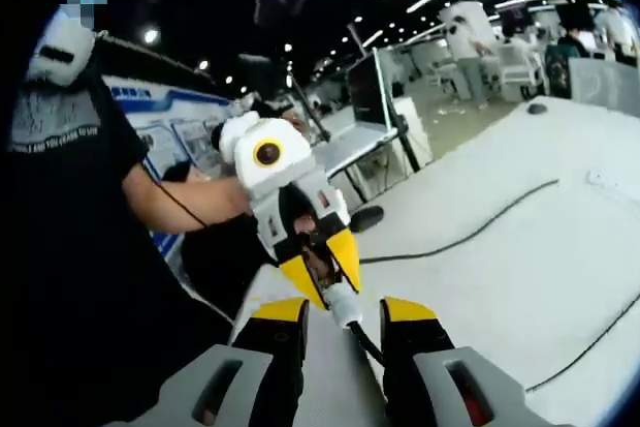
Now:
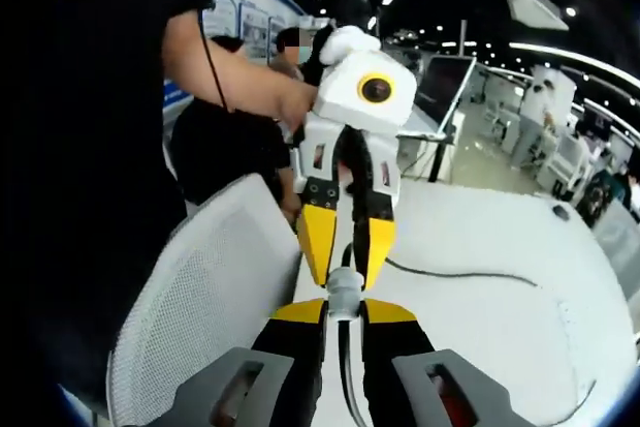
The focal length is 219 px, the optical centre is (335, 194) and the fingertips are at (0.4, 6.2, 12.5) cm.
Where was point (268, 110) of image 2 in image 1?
[231, 211]
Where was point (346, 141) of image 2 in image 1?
[287, 199]
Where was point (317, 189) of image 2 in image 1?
[281, 250]
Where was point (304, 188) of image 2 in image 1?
[276, 256]
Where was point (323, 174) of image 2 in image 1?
[280, 236]
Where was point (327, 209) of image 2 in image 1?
[294, 257]
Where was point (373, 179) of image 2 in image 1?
[315, 210]
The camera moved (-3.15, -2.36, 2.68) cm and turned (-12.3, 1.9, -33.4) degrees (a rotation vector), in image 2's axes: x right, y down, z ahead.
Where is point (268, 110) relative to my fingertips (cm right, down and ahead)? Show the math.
Same point in image 1: (231, 211)
Lens distortion: too large to triangulate
Estimated depth ≈ 25.0 cm
Right of the camera ≈ -8.4 cm
Down from the camera ≈ -10.5 cm
From the fingertips = (right, down, depth) − fingertips = (-8.4, -10.5, 25.0) − (0.4, 6.2, 12.5) = (-8.8, -16.7, 12.5) cm
Between the fingers? no
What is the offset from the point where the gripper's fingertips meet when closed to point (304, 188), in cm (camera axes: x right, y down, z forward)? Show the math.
Same point in image 1: (276, 256)
Lens distortion: too large to triangulate
Estimated depth ≈ 14.7 cm
Right of the camera = (x − centre x) × depth ÷ focal length = (304 − 335) × 14.7 ÷ 219 = -2.1 cm
Down from the camera = (y − centre y) × depth ÷ focal length = (188 − 194) × 14.7 ÷ 219 = -0.4 cm
From the fingertips = (right, down, depth) − fingertips = (-2.1, -0.4, 14.7) − (0.4, 6.2, 12.5) = (-2.5, -6.6, 2.2) cm
Between the fingers? no
